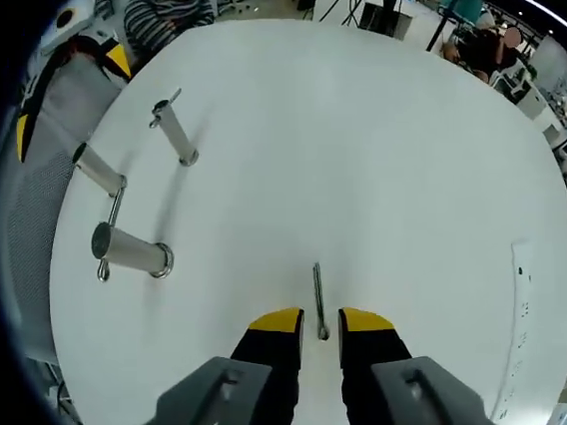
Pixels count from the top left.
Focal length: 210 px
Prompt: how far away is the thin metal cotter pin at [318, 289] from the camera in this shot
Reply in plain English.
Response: The range from the camera to the thin metal cotter pin at [318, 289] is 5.1 inches.

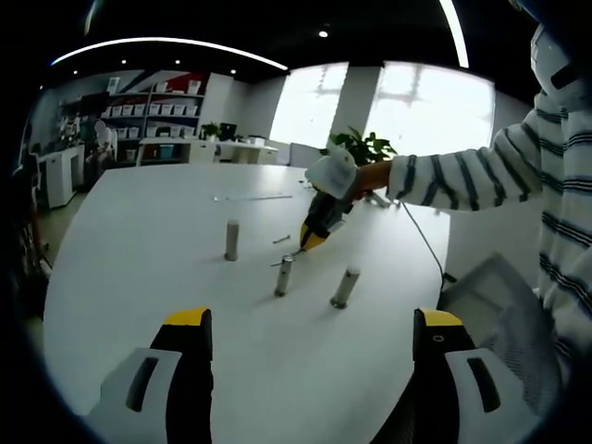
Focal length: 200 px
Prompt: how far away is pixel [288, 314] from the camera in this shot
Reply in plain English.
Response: The range from the camera to pixel [288, 314] is 9.3 inches.

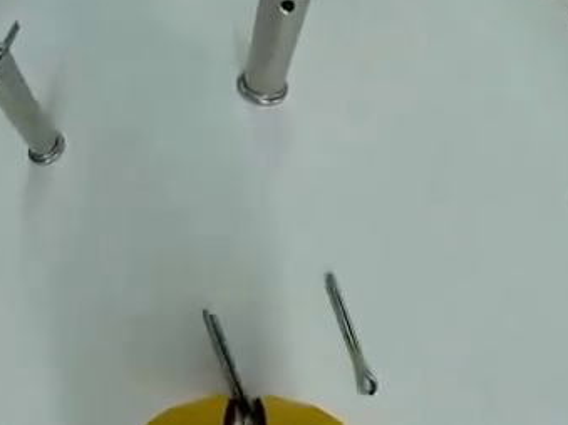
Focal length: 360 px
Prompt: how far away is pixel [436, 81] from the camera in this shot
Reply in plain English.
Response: The range from the camera to pixel [436, 81] is 8.4 inches.

